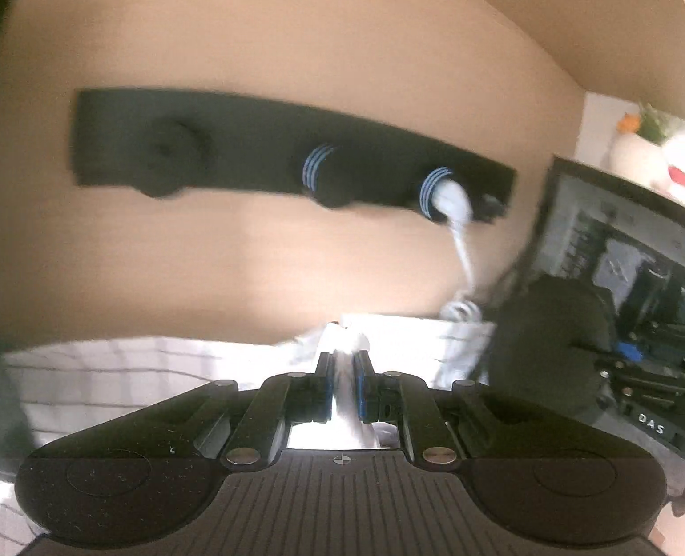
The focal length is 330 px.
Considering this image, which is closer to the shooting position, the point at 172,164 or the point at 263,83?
the point at 172,164

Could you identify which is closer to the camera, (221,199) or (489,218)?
(221,199)

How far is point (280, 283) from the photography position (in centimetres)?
34.2

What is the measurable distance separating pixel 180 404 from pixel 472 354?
45.7 cm

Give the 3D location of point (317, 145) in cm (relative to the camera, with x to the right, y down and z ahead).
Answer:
(-2.2, -11.6, 27.8)

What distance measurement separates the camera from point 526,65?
0.339 m

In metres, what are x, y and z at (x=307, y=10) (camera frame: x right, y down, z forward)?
(-0.031, -0.237, 0.225)

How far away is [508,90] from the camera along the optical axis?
344 mm

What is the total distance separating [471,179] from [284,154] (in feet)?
0.724

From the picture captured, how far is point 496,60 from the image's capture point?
31.8 centimetres

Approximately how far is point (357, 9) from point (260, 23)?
0.308 ft

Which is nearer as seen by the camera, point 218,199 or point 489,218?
point 218,199

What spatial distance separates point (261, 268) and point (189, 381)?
0.144 metres

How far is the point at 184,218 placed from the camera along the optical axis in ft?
0.892

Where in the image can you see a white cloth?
[346, 338]

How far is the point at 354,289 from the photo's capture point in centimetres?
38.5

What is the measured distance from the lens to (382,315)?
0.413m

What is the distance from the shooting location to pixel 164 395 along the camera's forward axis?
30.1 centimetres
